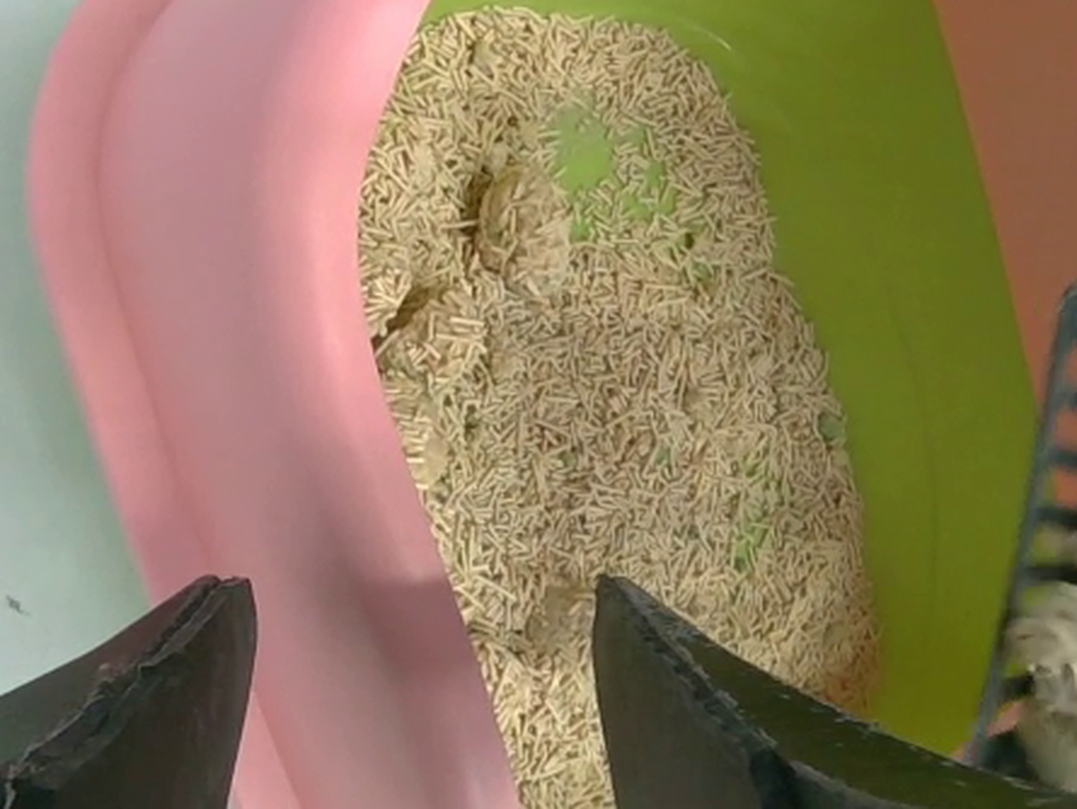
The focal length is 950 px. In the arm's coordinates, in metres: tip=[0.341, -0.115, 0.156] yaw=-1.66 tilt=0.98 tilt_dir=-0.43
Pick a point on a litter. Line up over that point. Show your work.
Litter: pixel (611, 350)
Spot straight below the gripper: (417, 594)
Offset right in the image ≈ 0.130 m
Offset up in the image ≈ 0.065 m
Image right, in the arm's axes = (cos(yaw), sin(yaw)) = (cos(-1.66), sin(-1.66)) = (-0.089, -0.996)
Image up, in the arm's axes = (-sin(yaw), cos(yaw)) = (0.996, -0.089)
Move = offset right × image right + offset up × image up = 0.130 × (-0.089, -0.996) + 0.065 × (0.996, -0.089) = (0.053, -0.135) m
New position = tip + move = (0.341, -0.115) + (0.053, -0.135) = (0.394, -0.250) m
Distance to move = √(0.053² + (-0.135)²) = 0.145 m
Lined up to begin with (within 0.02 m)? 0.145 ≥ 0.02, so no
